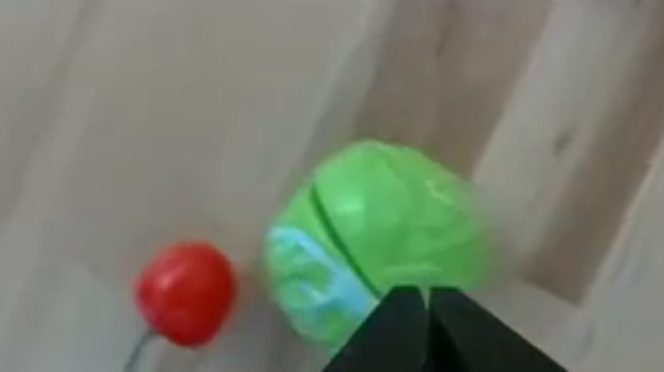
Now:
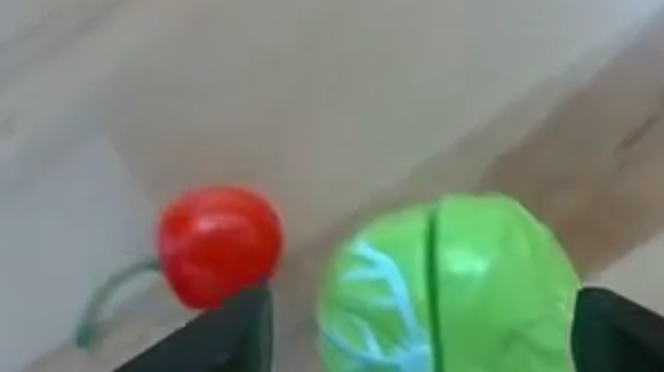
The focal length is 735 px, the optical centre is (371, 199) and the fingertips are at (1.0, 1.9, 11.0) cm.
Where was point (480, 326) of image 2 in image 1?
[376, 235]
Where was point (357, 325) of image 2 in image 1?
[298, 287]
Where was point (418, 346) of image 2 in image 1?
[342, 275]
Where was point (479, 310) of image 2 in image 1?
[370, 226]
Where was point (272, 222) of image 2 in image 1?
[213, 252]
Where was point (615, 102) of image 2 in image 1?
[413, 32]
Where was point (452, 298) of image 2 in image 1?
[348, 230]
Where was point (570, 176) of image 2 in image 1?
[415, 101]
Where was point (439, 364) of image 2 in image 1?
[364, 278]
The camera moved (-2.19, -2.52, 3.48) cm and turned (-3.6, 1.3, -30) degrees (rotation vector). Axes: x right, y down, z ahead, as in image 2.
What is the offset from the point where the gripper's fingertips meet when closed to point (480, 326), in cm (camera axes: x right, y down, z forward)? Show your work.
Same point in image 1: (376, 235)
Lens distortion: small
Without the rotation = (376, 235) rotated by (3.6, -1.3, 30) degrees = (353, 184)
Shift in y = 184 - 326 = -142 px
Pixels from centre = 184 - 199 = -15 px
Depth = (focal length × move down - pixels from centre × move ahead) / shift = (735 × (-2.52) - (-15) × 3.48) / (-142) = (-1852.2 - (-52.2)) / (-142) = -1800 / (-142) = 12.7 cm
Right of the camera = (x - centre x) × depth / focal length = (480 - 371) × 12.7 / 735 = 1.9 cm
Down from the camera = (y - centre y) × depth / focal length = (326 - 199) × 12.7 / 735 = 2.2 cm
From the fingertips = (right, down, depth) - fingertips = (1.9, 2.2, 12.7) - (1.0, 1.9, 11.0) = (0.9, 0.3, 1.7) cm
Would the fingertips close on that exact spot? no
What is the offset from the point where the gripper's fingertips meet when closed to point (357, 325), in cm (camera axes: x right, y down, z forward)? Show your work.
Same point in image 1: (298, 287)
Lens distortion: small
Without the rotation = (298, 287) rotated by (3.6, -1.3, 30) degrees = (260, 190)
Shift in y = 190 - 325 = -135 px
Pixels from centre = 190 - 199 = -9 px
Depth = (focal length × move down - pixels from centre × move ahead) / shift = (735 × (-2.52) - (-9) × 3.48) / (-135) = (-1852.2 - (-31.32)) / (-135) = -1820.88 / (-135) = 13.5 cm
Right of the camera = (x - centre x) × depth / focal length = (357 - 371) × 13.5 / 735 = -0.3 cm
Down from the camera = (y - centre y) × depth / focal length = (325 - 199) × 13.5 / 735 = 2.3 cm
From the fingertips = (right, down, depth) - fingertips = (-0.3, 2.3, 13.5) - (1.0, 1.9, 11.0) = (-1.3, 0.4, 2.5) cm
Would the fingertips close on that exact spot? no
